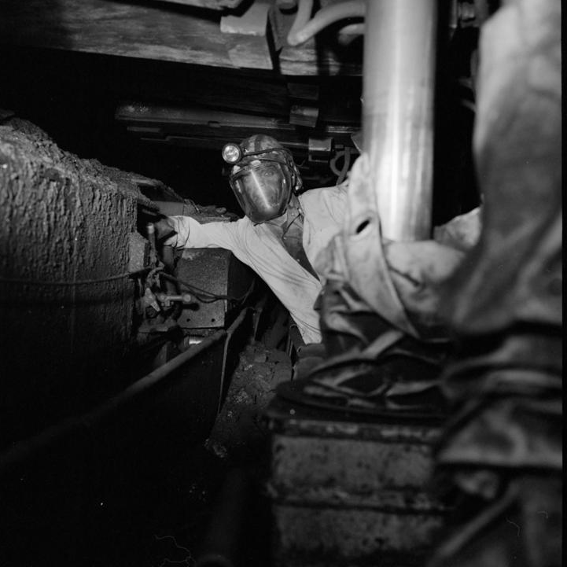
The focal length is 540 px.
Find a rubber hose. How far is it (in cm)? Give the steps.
Pixel: (327, 19)
Endpoints: (287, 40), (365, 1)
Size in pixels = sqrt((365 - 287)^2 + (40 - 1)^2) = 87 px
Actual size ≈ 22.0 cm
Depth = focal length * actual size / size in pixels = 540 * 22.0 / 87 = 136.6 cm
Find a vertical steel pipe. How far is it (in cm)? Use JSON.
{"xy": [400, 95], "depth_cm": 114.9}
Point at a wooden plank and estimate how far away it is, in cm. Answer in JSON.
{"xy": [116, 27], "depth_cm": 152.7}
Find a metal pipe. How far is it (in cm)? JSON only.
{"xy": [64, 429], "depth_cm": 127.0}
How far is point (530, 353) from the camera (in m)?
0.80
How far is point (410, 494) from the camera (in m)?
1.05
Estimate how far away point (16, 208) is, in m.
1.29
